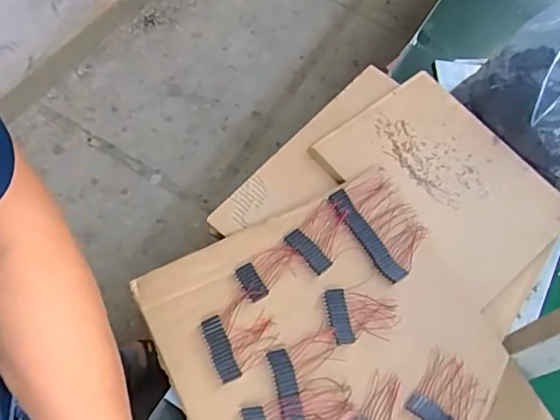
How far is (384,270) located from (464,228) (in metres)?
0.130

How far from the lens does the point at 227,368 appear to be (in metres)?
0.564

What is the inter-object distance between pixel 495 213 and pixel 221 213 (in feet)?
1.149

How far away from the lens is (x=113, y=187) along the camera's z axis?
149.0cm

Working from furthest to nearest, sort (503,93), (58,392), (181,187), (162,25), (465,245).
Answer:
(162,25) → (181,187) → (503,93) → (465,245) → (58,392)

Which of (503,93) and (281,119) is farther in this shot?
(281,119)

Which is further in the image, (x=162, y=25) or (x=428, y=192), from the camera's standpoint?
(x=162, y=25)

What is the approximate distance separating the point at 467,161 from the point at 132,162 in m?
1.049

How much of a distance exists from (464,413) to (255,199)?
336 mm

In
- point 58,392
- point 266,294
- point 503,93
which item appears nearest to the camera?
point 58,392

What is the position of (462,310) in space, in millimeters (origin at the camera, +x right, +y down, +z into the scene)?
(210, 115, 626)

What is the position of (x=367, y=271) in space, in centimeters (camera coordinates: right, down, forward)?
(10.1, 7.1, 63.2)

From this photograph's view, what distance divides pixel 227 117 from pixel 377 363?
1.175 meters

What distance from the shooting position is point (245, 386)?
560mm

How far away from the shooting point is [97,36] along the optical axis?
1.653 metres

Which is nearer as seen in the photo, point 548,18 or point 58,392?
point 58,392

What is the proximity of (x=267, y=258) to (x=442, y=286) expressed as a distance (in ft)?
0.679

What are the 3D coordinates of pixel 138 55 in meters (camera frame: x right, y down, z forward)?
(-0.440, -0.479, 1.687)

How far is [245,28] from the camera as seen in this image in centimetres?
180.1

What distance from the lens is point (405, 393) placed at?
0.575 meters

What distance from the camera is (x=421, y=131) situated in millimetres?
748

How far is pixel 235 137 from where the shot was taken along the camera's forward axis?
5.299 feet

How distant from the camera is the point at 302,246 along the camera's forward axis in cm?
63.4
